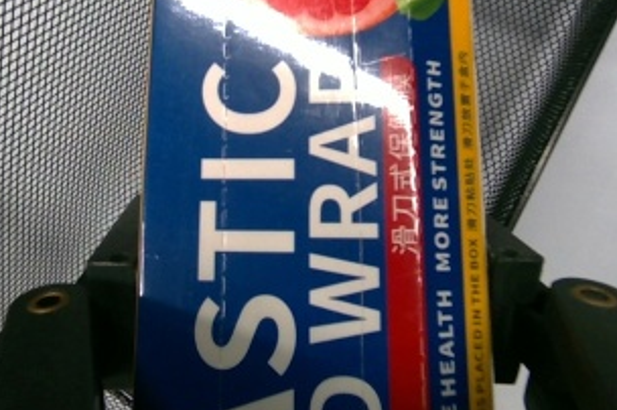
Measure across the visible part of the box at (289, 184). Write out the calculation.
Real size: about 4.4 cm
Endpoints: (145, 184), (480, 184)
Size in pixels = 480 - 145 = 335 px
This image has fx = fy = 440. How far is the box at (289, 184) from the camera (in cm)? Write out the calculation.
Distance = focal length * real size / size in pixels = 440 * 4.4 / 335 = 5.8 cm
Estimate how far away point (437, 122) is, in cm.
5.8
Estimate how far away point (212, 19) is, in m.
0.061
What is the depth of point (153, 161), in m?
0.059
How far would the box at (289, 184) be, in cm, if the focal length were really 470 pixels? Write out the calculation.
Distance = focal length * real size / size in pixels = 470 * 4.4 / 335 = 6.2 cm
